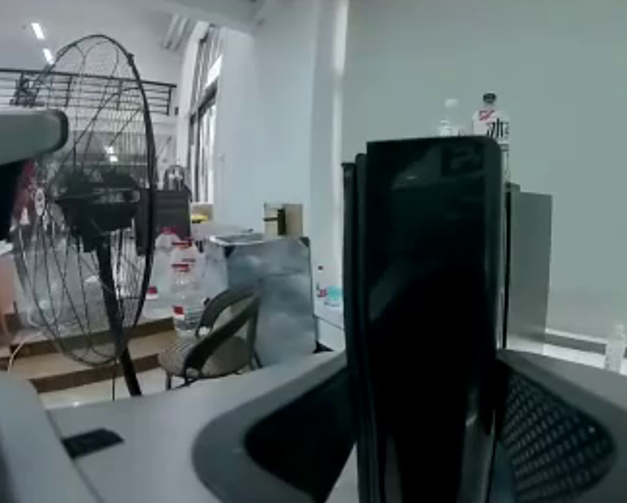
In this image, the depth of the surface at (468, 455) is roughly 3.2in.
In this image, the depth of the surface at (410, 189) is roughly 3.0in.
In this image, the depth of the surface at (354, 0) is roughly 65.0in.
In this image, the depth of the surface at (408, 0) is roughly 49.9in.
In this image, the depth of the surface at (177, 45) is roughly 249.3in.
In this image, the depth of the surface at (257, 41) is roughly 100.7in.
